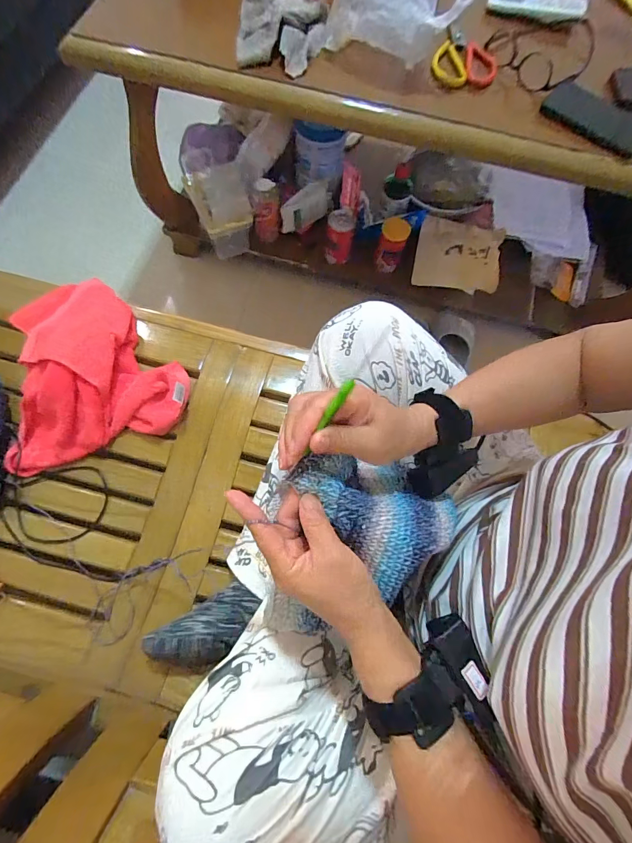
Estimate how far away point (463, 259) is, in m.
0.904
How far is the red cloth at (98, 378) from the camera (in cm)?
58.9
